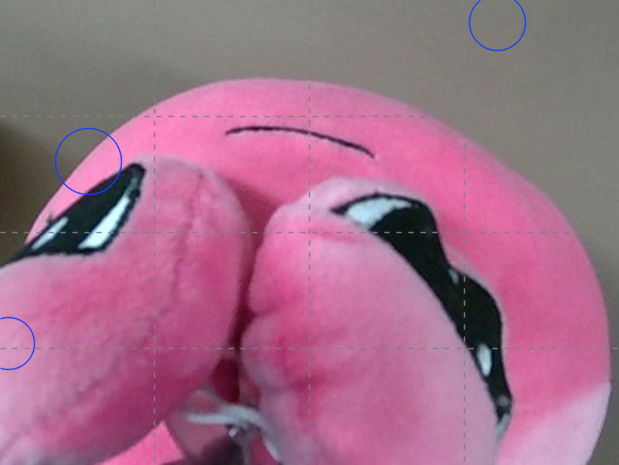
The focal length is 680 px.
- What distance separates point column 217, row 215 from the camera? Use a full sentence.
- The camera is separated from point column 217, row 215 by 10.3 cm.
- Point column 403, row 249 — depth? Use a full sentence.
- Point column 403, row 249 has a depth from the camera of 10.4 cm.
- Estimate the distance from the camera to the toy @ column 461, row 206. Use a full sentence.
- The toy @ column 461, row 206 appears at a camera distance of 14.5 cm.
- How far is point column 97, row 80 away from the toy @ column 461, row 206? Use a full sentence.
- The straight-line distance between point column 97, row 80 and the toy @ column 461, row 206 is 29.3 cm.
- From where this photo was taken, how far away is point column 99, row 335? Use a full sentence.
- In camera coordinates, point column 99, row 335 has a depth of 8.6 cm.
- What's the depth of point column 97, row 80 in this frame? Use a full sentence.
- In this image, the depth of point column 97, row 80 is roughly 38.2 cm.
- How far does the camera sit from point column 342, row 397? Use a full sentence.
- The depth of point column 342, row 397 is 9.1 cm.
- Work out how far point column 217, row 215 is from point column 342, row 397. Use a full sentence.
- Point column 217, row 215 and point column 342, row 397 are 3.2 cm apart.
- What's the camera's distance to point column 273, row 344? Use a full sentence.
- In camera coordinates, point column 273, row 344 has a depth of 9.6 cm.
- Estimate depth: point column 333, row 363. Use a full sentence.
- The distance from the camera to point column 333, row 363 is 9.3 cm.
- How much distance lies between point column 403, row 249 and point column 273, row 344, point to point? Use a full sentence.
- The estimated distance from point column 273, row 344 to point column 403, row 249 is 2.5 cm.
